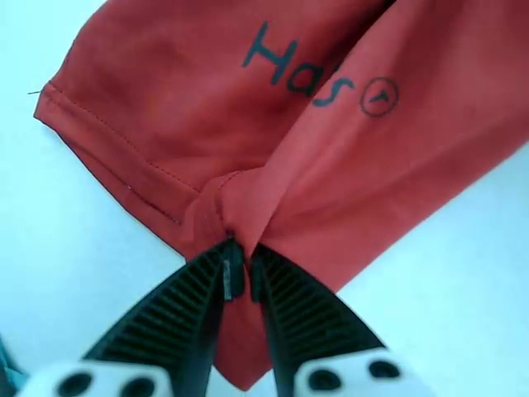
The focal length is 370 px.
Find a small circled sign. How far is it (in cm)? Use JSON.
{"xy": [380, 97], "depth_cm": 13.7}
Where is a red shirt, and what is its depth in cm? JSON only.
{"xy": [148, 107], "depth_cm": 16.7}
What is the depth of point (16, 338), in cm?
22.0
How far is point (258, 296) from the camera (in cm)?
11.9
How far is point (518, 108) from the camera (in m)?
0.128
